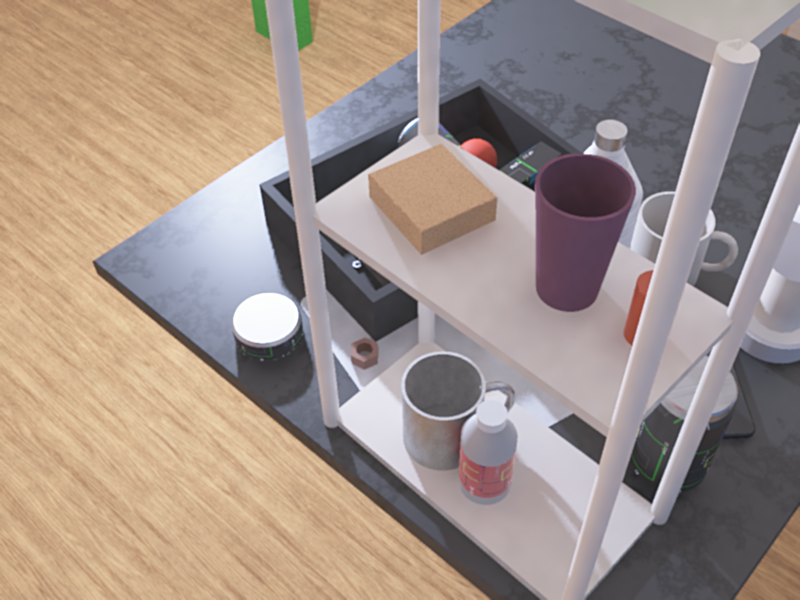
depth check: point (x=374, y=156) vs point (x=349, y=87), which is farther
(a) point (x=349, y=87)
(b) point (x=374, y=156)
(a) point (x=349, y=87)
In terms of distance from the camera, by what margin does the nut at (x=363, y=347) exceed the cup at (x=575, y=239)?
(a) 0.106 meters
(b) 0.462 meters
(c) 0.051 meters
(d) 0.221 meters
(b) 0.462 meters
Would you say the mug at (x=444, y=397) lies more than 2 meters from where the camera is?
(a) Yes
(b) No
(b) No
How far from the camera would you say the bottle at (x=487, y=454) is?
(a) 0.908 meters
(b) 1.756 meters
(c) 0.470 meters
(a) 0.908 meters
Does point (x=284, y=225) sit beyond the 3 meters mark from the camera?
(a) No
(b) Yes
(a) No
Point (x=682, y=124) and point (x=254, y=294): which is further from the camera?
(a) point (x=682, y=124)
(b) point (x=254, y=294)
(a) point (x=682, y=124)
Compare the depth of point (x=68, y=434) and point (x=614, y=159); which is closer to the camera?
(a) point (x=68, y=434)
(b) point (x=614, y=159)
(b) point (x=614, y=159)
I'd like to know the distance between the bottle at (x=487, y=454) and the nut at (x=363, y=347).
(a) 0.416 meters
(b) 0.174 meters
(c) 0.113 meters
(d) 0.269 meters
(d) 0.269 meters
